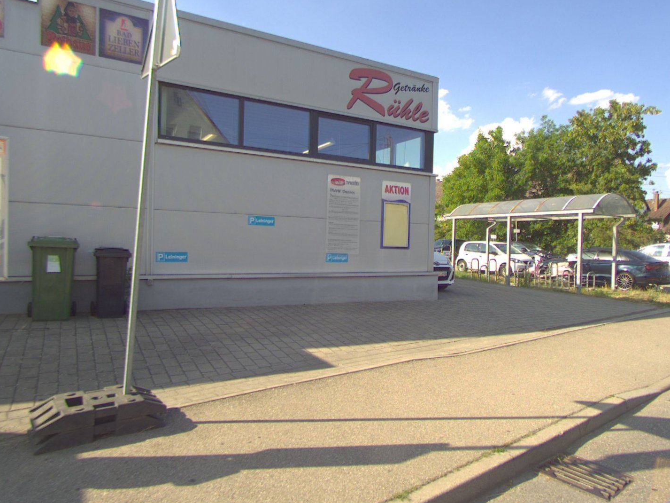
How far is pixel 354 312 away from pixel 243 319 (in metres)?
2.05

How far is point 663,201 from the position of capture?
74568 millimetres

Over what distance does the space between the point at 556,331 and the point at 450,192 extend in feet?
106

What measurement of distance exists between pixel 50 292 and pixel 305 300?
4123 millimetres

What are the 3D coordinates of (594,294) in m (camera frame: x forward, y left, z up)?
(13.35, -7.34, -1.16)

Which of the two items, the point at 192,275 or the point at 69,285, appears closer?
the point at 69,285

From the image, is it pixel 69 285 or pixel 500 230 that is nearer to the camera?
pixel 69 285

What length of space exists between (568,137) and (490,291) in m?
28.8

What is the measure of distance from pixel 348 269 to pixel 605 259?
12.0 meters

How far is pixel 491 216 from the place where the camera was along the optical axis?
19849 millimetres

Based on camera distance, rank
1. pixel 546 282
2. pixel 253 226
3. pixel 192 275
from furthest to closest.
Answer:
pixel 546 282 → pixel 253 226 → pixel 192 275

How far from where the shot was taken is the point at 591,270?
1693 cm

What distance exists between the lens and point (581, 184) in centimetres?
3390

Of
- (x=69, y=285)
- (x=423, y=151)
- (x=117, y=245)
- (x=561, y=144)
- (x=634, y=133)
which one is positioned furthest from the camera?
(x=561, y=144)

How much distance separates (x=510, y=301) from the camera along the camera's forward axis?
10.7m

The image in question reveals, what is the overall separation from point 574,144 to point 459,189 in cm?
1018

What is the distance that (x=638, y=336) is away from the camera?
7625 millimetres

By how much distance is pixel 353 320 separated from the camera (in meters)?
7.41

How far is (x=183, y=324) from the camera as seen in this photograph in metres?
6.30

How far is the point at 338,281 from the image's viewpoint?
354 inches

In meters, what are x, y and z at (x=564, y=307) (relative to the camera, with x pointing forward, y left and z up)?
(10.33, -5.03, -1.18)

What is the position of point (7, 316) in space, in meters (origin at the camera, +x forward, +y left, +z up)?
(6.06, 4.31, -0.82)

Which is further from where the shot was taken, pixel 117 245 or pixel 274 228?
pixel 274 228
